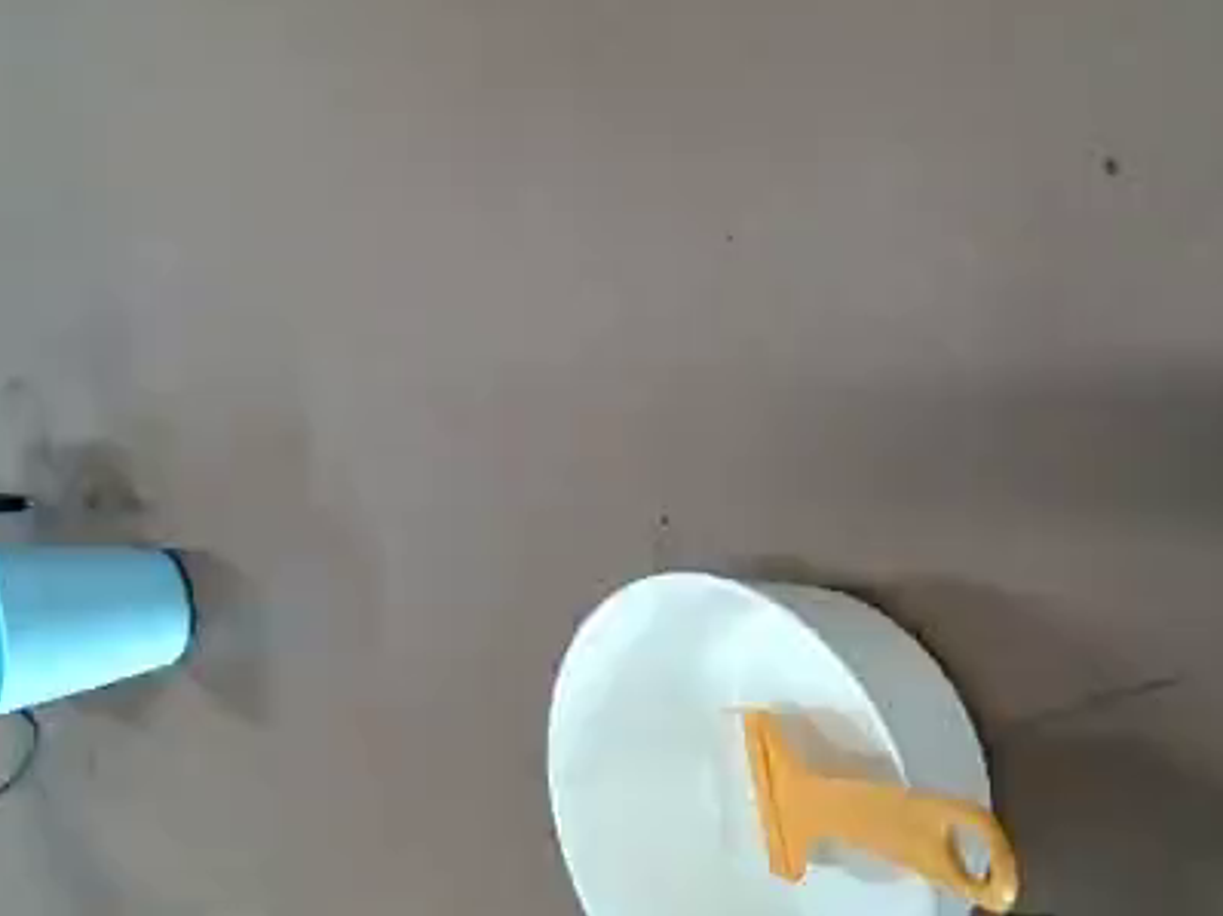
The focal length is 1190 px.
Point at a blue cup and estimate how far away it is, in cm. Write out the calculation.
Pixel: (56, 620)
Edges: (73, 546), (73, 693)
Apparent span = 693 - 546 = 147 px
Actual span ≈ 6.5 cm
Depth = focal length * actual span / apparent span = 1190 * 6.5 / 147 = 52.6 cm
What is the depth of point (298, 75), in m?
0.43
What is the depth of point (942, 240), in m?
0.26
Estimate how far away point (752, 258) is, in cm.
30.1
